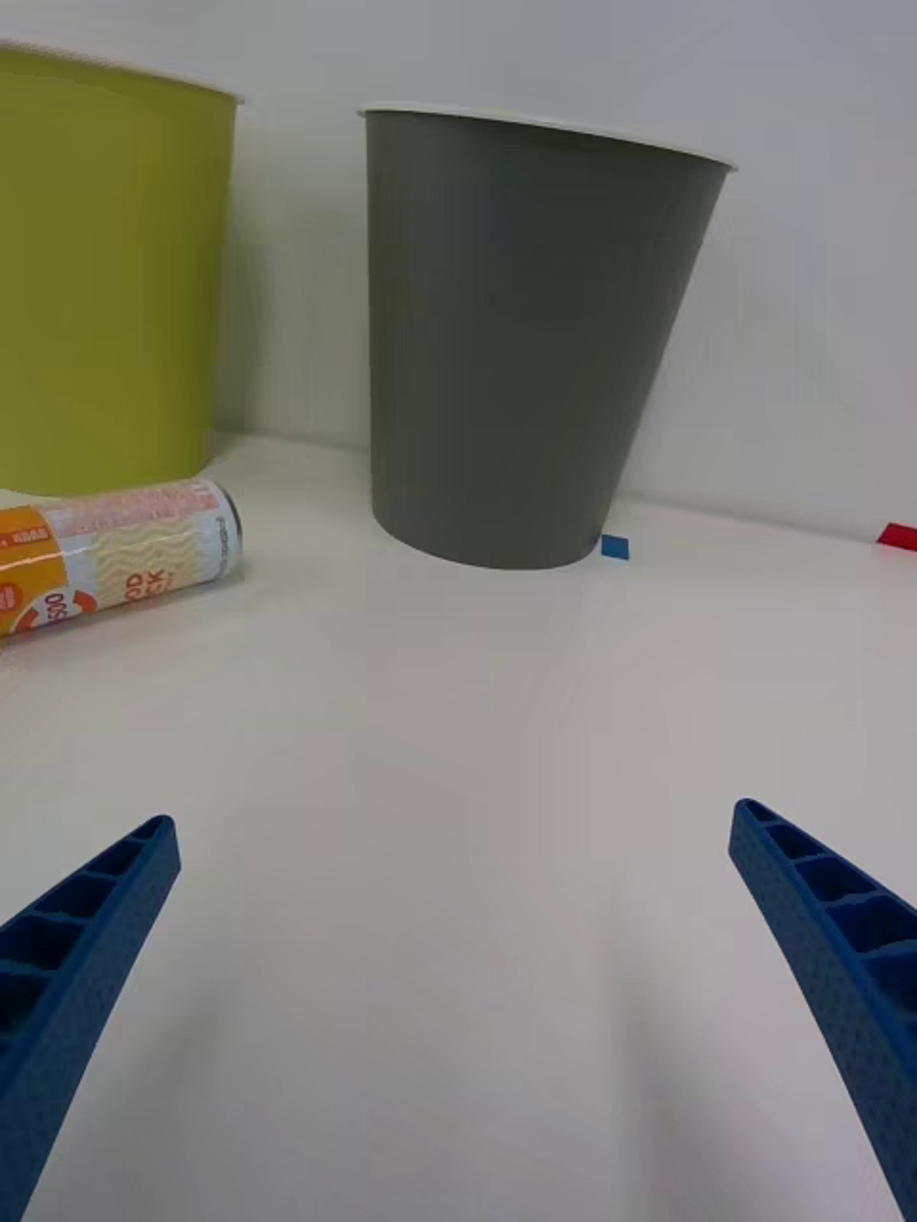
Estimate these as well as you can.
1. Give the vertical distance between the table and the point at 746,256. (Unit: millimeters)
186
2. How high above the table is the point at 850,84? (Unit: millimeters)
289
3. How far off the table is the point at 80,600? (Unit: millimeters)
19
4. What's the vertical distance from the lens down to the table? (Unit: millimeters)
196
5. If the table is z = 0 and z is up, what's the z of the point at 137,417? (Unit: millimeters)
49
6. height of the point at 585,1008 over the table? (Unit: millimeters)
0
